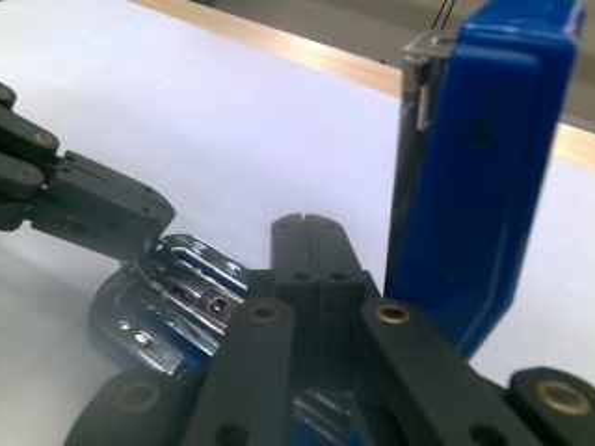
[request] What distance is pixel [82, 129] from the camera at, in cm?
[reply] 23.8 cm
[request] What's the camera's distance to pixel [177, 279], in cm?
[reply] 15.2 cm
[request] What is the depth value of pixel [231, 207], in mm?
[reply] 207 mm
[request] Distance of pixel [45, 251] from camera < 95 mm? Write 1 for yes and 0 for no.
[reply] 0
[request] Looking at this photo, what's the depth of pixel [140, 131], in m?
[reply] 0.243 m
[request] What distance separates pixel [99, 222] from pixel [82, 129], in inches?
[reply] 5.7 in
